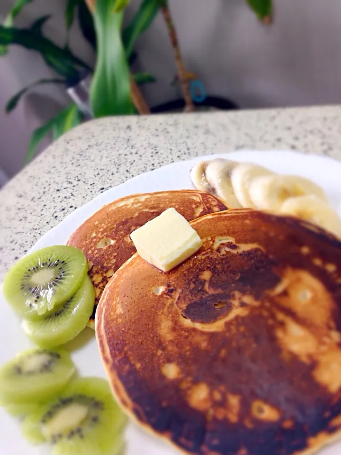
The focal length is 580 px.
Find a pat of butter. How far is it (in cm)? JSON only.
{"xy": [166, 240], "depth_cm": 30.0}
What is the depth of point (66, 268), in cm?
32.9
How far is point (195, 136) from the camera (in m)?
0.461
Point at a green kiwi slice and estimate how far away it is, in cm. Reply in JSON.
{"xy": [44, 280], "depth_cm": 32.9}
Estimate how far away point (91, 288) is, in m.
0.327
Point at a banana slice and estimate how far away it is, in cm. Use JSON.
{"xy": [281, 191], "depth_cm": 27.8}
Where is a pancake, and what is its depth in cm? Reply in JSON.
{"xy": [127, 219], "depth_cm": 35.9}
